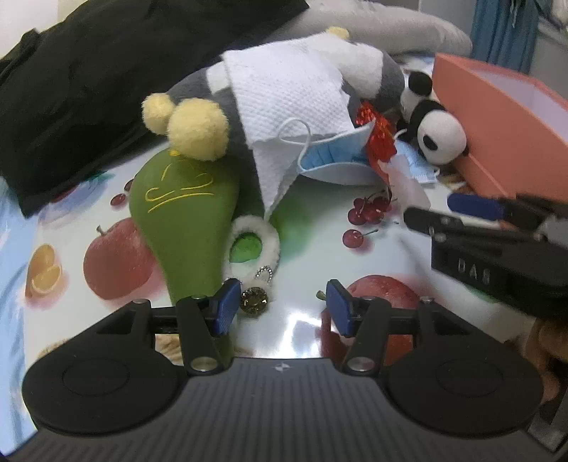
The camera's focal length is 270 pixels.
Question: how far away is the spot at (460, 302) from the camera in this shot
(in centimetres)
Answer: The spot at (460, 302) has a depth from the camera of 17.0 centimetres.

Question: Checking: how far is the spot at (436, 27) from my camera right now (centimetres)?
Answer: The spot at (436, 27) appears at a camera distance of 52.8 centimetres.

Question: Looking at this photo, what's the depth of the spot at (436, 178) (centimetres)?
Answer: The spot at (436, 178) sits 25.8 centimetres from the camera.

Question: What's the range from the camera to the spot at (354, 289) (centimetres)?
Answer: The spot at (354, 289) appears at a camera distance of 18.7 centimetres.

